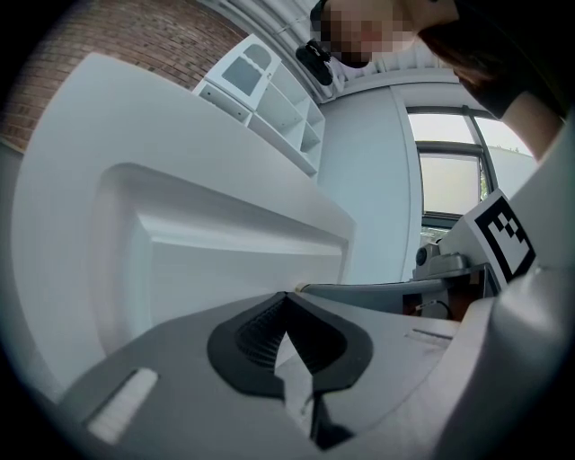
Prompt: The spot at (343, 128) and the spot at (356, 281): which one is nearer to the camera?
Response: the spot at (356, 281)

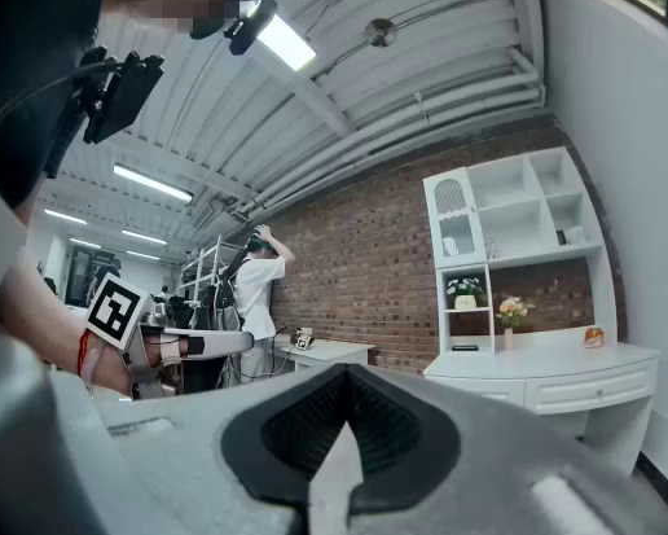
Prompt: The spot at (396, 144) and the spot at (467, 337): which one is nearer to the camera?
Response: the spot at (467, 337)

